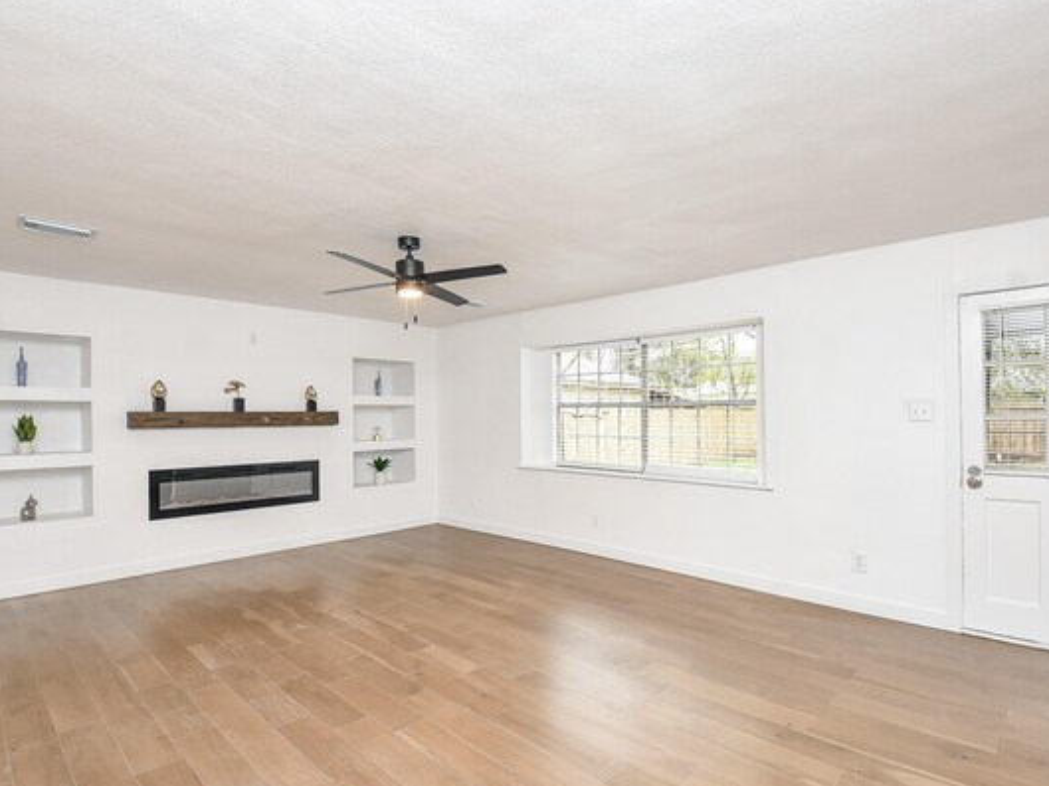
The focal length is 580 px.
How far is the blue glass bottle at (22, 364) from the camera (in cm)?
472.3
